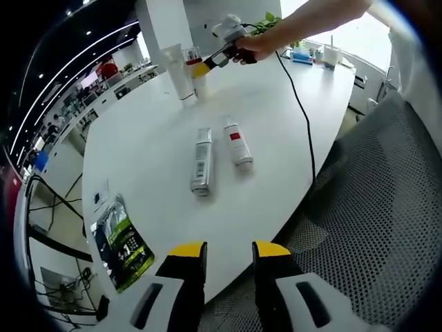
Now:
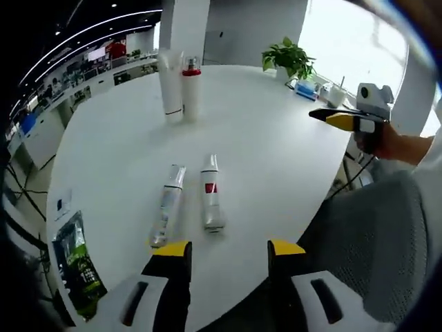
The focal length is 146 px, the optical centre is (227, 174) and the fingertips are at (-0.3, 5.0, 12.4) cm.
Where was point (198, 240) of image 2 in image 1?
[231, 180]
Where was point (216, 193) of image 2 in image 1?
[240, 139]
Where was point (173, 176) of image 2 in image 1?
[202, 136]
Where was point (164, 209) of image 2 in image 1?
[200, 158]
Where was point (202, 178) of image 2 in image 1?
[225, 132]
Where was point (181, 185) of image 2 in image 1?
[211, 140]
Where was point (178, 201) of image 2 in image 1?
[210, 151]
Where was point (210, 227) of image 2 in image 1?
[240, 162]
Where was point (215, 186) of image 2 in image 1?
[238, 134]
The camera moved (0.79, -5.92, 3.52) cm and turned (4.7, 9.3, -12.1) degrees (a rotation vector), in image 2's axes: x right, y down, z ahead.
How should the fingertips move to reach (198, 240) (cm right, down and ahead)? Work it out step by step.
In image 1: (231, 180)
Lens distortion: too large to triangulate
Depth by eye ≈ 16.8 cm
Right of the camera ≈ -3.7 cm
Down from the camera ≈ 8.2 cm
Offset = (right, down, depth) − fingertips = (-3.7, 8.2, 16.8) − (-0.3, 5.0, 12.4) = (-3.4, 3.2, 4.4) cm
Between the fingers? no
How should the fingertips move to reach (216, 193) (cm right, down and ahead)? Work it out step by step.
In image 1: (240, 139)
Lens distortion: small
Corrected for the turn = (240, 139) rotated by (-4.7, -9.3, 12.1) degrees = (222, 152)
Disparity in y = 152 − 193 = -41 px
Pixels from centre = 152 − 174 = -22 px
Depth = (focal length × move down − pixels from centre × move ahead) / disparity = (146 × (-5.92) − (-22) × 3.52) / (-41) = (-864.32 − (-77.44)) / (-41) = -786.88 / (-41) = 19.2 cm
Right of the camera = (x − centre x) × depth / focal length = (216 − 227) × 19.2 / 146 = -1.4 cm
Down from the camera = (y − centre y) × depth / focal length = (193 − 174) × 19.2 / 146 = 2.5 cm
Offset = (right, down, depth) − fingertips = (-1.4, 2.5, 19.2) − (-0.3, 5.0, 12.4) = (-1.1, -2.5, 6.8) cm
Between the fingers? no
